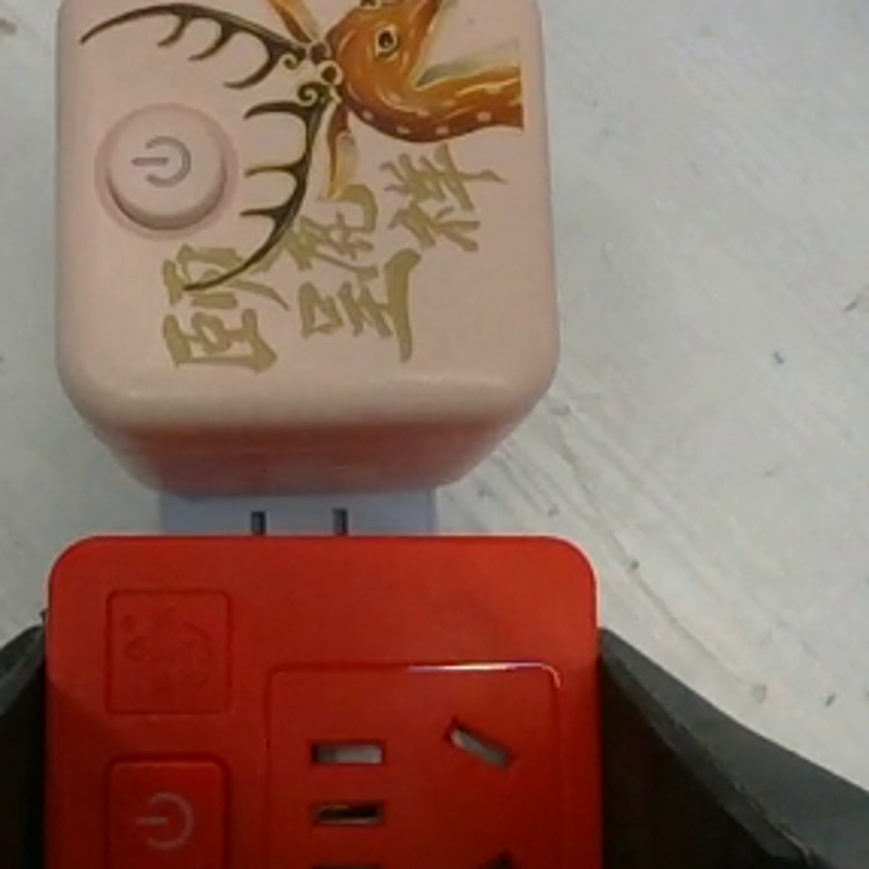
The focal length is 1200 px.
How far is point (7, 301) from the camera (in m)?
0.220
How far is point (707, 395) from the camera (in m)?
0.226
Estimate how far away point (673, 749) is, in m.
0.105
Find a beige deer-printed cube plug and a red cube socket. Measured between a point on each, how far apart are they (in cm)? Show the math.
Beige deer-printed cube plug: pixel (307, 225), depth ~ 13.1 cm
Red cube socket: pixel (322, 812), depth ~ 12.4 cm
Difference in the image plane ~ 6.3 cm
Depth difference = 13.1 - 12.4 = 0.7 cm
Straight-line distance = sqrt(difference in the image plane**2 + depth difference**2) = sqrt(6.3**2 + 0.7**2) = 6.3 cm
